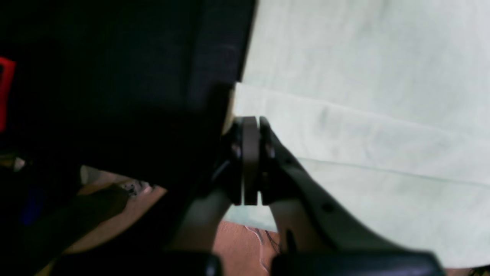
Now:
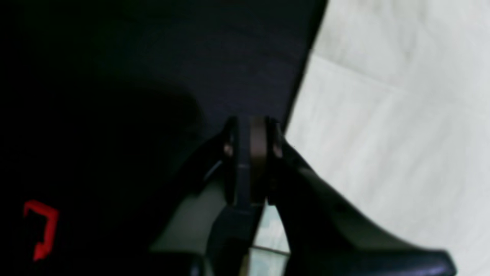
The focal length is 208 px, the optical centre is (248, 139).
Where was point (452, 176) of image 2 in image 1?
out of view
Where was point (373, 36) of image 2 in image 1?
out of view
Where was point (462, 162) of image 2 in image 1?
out of view
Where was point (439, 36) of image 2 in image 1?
out of view
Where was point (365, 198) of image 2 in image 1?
[363, 11]
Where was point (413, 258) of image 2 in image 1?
on the gripper
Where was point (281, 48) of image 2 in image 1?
out of view
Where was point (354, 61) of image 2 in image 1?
out of view
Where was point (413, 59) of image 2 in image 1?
out of view
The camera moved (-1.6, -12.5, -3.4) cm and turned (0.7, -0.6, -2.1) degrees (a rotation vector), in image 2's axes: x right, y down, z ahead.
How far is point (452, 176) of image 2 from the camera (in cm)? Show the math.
Match in image 1: out of view, so can't triangulate
Depth ~ 15.7 cm
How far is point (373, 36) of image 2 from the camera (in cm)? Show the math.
Match in image 1: out of view, so can't triangulate
Depth ~ 14.9 cm
